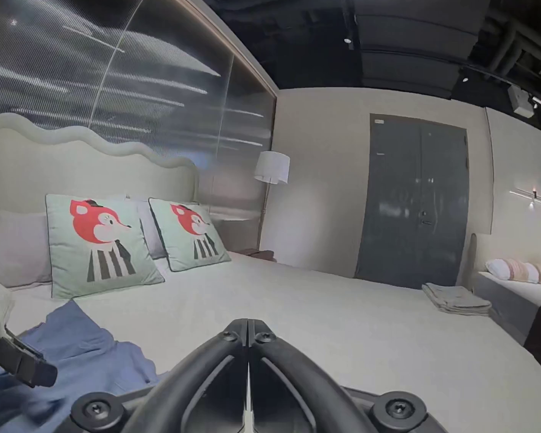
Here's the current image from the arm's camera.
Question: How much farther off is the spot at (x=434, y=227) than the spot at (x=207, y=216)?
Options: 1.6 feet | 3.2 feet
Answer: 3.2 feet

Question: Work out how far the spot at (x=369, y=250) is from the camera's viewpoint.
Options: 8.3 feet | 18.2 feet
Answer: 8.3 feet

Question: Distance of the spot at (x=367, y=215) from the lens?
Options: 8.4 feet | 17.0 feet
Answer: 8.4 feet

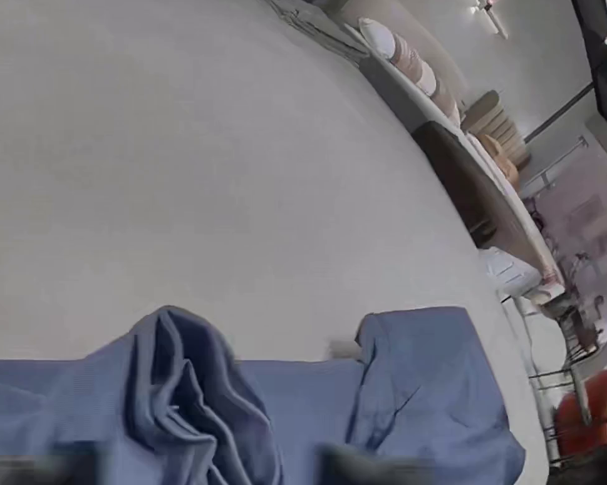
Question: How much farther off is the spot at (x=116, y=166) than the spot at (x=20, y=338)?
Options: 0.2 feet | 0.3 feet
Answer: 0.3 feet

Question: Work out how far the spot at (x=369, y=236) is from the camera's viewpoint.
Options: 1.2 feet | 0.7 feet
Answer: 1.2 feet

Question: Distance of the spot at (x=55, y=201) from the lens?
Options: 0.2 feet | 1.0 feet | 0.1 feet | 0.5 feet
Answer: 0.5 feet

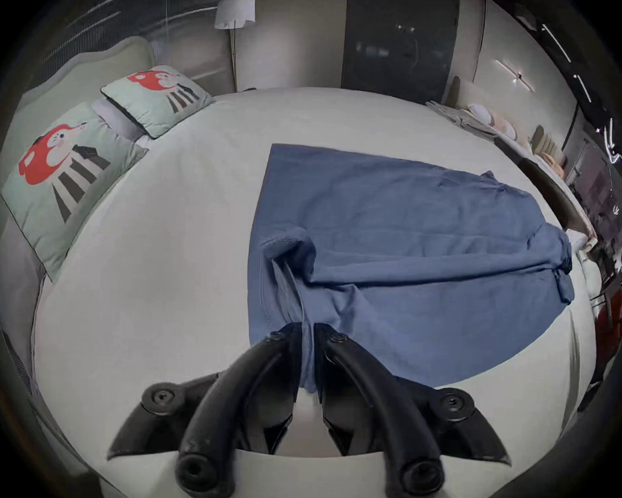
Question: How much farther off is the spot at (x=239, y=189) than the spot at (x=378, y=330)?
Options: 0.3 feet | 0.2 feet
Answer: 0.3 feet

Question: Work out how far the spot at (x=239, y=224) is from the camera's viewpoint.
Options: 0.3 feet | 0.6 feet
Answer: 0.6 feet

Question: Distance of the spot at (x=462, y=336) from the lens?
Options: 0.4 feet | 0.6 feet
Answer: 0.4 feet

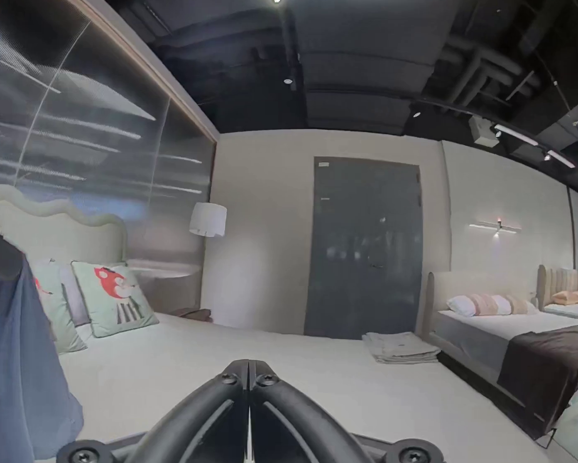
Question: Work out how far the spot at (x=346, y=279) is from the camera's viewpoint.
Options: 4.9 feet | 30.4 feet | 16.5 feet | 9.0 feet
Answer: 9.0 feet

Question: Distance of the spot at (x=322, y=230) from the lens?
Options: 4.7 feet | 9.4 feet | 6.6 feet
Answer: 9.4 feet

